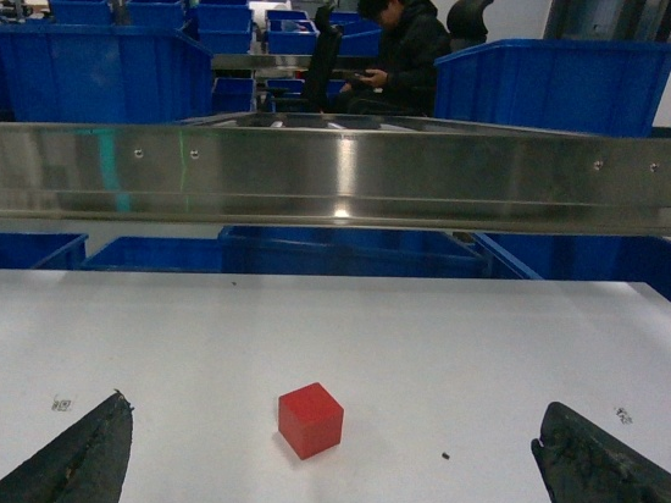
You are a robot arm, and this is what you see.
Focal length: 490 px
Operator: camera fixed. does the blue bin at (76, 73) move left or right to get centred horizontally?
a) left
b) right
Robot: b) right
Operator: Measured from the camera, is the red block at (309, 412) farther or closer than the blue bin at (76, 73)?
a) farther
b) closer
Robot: b) closer
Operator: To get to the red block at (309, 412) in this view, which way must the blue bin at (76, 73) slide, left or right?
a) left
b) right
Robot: b) right
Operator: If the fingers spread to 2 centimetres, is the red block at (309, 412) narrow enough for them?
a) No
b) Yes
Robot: a) No
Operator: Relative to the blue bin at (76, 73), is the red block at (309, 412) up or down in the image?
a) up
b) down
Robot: b) down
